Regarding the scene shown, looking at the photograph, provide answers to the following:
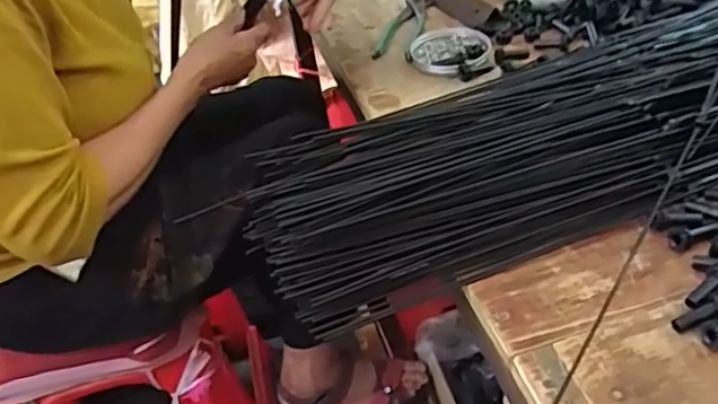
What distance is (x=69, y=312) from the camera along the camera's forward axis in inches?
29.34

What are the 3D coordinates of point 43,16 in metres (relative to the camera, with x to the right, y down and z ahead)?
(-0.286, -0.169, 0.609)

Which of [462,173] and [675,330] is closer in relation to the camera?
[675,330]

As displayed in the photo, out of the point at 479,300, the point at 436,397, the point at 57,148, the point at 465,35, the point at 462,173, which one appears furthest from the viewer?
the point at 436,397

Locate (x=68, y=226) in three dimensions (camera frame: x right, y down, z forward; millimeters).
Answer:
(-269, 22, 623)

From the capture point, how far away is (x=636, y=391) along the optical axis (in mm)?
395

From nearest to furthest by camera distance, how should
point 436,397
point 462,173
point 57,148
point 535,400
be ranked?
1. point 535,400
2. point 462,173
3. point 57,148
4. point 436,397

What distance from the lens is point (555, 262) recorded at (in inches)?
18.99

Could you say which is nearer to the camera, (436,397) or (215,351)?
(215,351)

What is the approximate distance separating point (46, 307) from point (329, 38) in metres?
0.445

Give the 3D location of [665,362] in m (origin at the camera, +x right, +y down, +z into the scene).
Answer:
(0.194, 0.102, 0.406)

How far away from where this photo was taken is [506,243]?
1.622 feet

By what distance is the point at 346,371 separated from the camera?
38.60 inches

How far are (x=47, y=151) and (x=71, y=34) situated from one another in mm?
129

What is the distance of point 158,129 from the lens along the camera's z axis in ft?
2.362

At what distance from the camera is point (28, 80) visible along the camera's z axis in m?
0.583

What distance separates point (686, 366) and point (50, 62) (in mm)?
586

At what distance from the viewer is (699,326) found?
1.366 feet

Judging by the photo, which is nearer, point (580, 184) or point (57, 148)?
point (580, 184)

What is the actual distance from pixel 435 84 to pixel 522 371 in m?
0.365

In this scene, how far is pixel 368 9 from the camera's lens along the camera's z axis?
2.857ft

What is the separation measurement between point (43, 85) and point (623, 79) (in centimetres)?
51.4

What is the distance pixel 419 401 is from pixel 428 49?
578 millimetres
